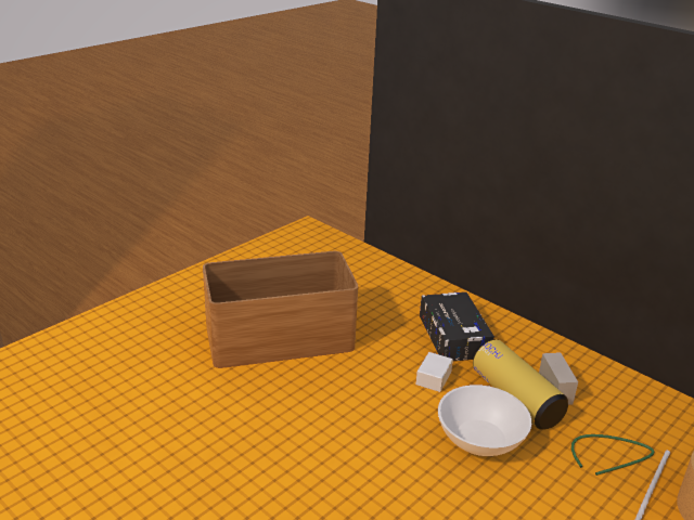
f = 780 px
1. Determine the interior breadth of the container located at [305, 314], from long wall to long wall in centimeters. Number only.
10.1
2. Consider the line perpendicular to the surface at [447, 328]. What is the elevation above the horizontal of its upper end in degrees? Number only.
89
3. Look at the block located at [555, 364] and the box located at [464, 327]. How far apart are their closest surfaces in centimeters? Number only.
6.9
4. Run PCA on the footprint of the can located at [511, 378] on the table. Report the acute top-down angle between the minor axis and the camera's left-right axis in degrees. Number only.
30
